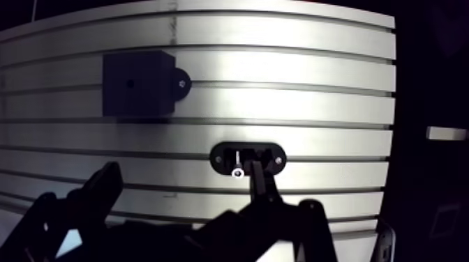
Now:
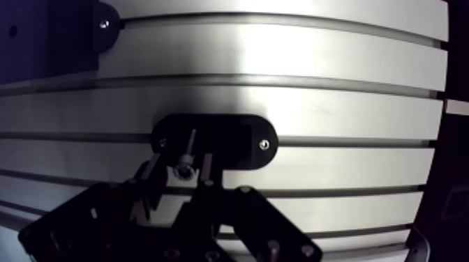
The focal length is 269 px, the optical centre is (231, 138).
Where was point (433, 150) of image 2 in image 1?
[387, 163]
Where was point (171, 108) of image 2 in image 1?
[222, 138]
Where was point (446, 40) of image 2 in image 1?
[394, 90]
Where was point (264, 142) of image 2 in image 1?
[278, 159]
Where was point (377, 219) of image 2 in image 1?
[352, 211]
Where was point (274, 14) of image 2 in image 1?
[285, 82]
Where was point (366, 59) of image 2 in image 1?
[339, 108]
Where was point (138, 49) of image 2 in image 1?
[202, 100]
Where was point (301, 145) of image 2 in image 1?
[300, 161]
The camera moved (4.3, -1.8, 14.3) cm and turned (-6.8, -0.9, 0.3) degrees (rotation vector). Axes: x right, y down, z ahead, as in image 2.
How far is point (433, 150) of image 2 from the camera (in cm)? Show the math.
Match in image 1: (387, 163)
Lens distortion: too large to triangulate
Estimated depth ≈ 21.6 cm
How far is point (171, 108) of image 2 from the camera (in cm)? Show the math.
Match in image 1: (222, 138)
Lens distortion: small
With the camera's turn undone = (222, 138) rotated by (6.8, 0.9, -0.3) degrees = (226, 106)
Disparity in x = 226 − 171 = 55 px
Pixels from centre = 226 − 231 = -5 px
Depth = (focal length × move right − pixels from centre × move ahead) / disparity = (269 × 4.3 − (-5) × 14.3) / 55 = (1156.7 − (-71.5)) / 55 = 1228.2 / 55 = 22.3 cm
